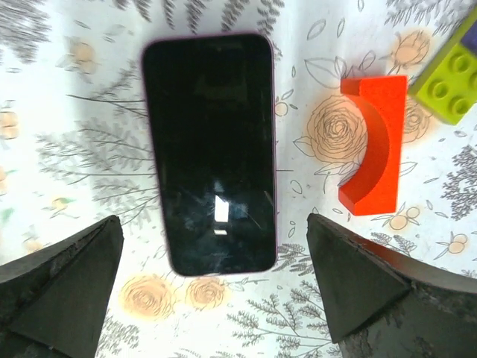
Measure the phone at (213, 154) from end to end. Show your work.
Real size ~ 14.3 cm
Endpoints: (205, 37), (222, 274)
Size in the image = sqrt((222 - 205)**2 + (274 - 37)**2) = 238 px
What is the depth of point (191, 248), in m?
0.21
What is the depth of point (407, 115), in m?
0.19
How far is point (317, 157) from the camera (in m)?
0.20
